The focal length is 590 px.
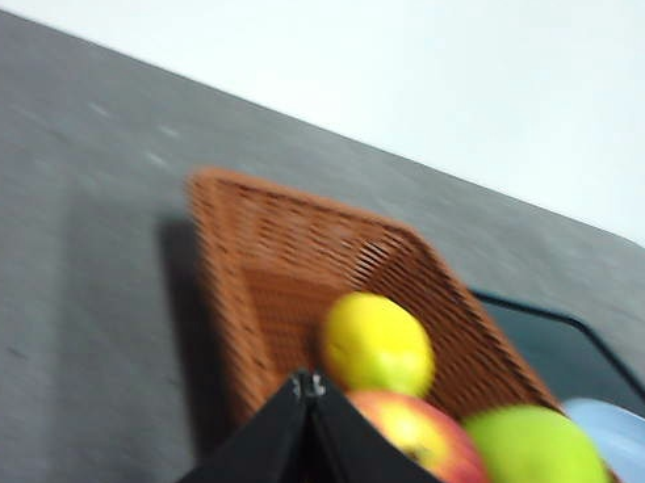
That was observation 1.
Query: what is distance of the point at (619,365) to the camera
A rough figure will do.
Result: Looking through the camera, the point at (619,365) is about 588 mm away.
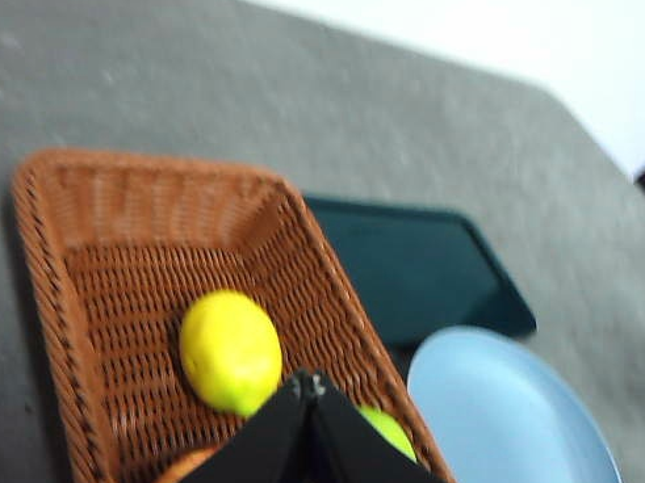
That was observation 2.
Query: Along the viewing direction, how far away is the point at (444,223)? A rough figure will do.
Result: In camera coordinates, the point at (444,223) has a depth of 640 mm.
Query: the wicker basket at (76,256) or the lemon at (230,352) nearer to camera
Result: Of the wicker basket at (76,256) and the lemon at (230,352), the camera is closer to the lemon.
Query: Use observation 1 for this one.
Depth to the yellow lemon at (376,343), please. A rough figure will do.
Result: The distance from the camera to the yellow lemon at (376,343) is 305 mm.
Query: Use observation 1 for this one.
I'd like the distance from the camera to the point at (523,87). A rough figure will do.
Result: The depth of the point at (523,87) is 893 mm.
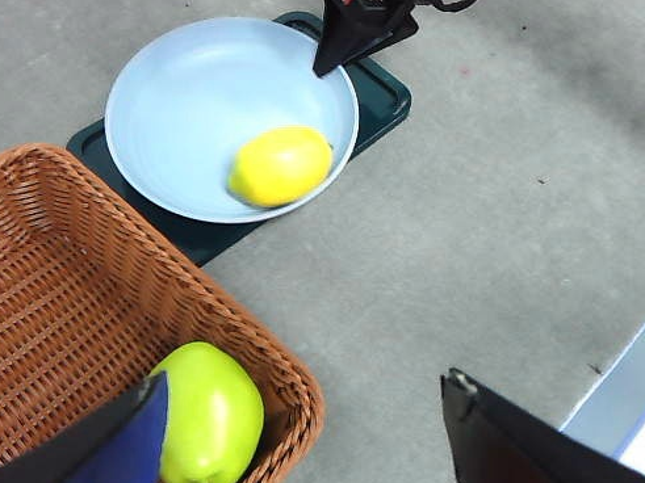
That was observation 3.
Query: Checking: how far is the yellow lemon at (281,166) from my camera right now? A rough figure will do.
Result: Looking through the camera, the yellow lemon at (281,166) is about 430 mm away.
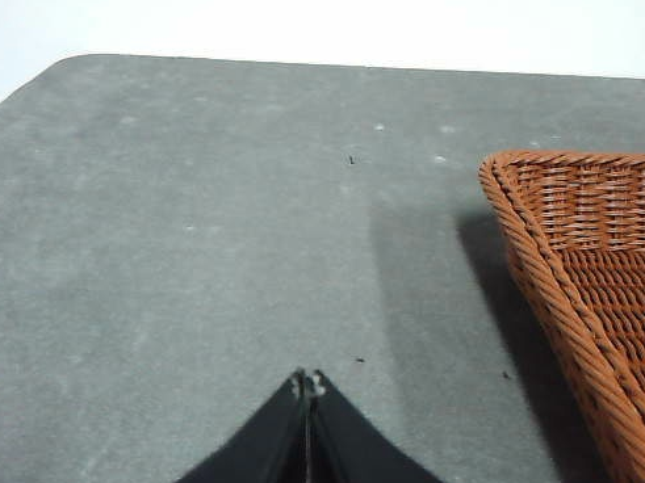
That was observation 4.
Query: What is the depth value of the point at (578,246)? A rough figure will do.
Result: The depth of the point at (578,246) is 388 mm.
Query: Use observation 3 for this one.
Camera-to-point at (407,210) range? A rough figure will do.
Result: The depth at the point at (407,210) is 483 mm.
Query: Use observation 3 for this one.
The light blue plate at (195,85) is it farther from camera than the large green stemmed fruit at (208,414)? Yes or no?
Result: yes
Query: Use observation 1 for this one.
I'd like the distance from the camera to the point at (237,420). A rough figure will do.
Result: The point at (237,420) appears at a camera distance of 280 mm.
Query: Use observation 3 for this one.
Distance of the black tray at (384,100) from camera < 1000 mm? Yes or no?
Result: yes
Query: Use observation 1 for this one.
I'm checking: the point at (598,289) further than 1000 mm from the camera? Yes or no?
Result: no
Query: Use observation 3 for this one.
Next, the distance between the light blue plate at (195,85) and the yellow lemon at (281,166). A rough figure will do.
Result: distance from the light blue plate at (195,85) to the yellow lemon at (281,166) is roughly 159 mm
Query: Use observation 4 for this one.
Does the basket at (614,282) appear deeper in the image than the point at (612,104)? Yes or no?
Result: no
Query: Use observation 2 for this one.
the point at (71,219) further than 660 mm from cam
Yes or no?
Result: no
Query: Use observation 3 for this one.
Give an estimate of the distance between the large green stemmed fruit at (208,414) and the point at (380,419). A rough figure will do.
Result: In the real scene, the large green stemmed fruit at (208,414) and the point at (380,419) are separated by 133 mm, point to point.
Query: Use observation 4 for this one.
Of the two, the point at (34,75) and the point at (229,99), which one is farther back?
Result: Seen from the camera, of the point at (34,75) and the point at (229,99) the further one is the point at (34,75).
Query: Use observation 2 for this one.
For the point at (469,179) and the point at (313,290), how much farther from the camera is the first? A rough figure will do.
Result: The depth of the point at (469,179) exceeds that of the point at (313,290) by 337 mm.
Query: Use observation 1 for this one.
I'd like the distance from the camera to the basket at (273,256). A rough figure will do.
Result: From the lens, the basket at (273,256) is about 415 mm away.
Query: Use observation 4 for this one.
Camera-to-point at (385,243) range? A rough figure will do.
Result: Looking through the camera, the point at (385,243) is about 400 mm away.
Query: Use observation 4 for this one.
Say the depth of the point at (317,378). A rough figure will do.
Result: The point at (317,378) sits 126 mm from the camera.
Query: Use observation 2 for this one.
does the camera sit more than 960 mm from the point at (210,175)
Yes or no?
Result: no
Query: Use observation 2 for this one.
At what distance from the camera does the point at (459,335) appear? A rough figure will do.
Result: The distance between the lens and the point at (459,335) is 494 mm.
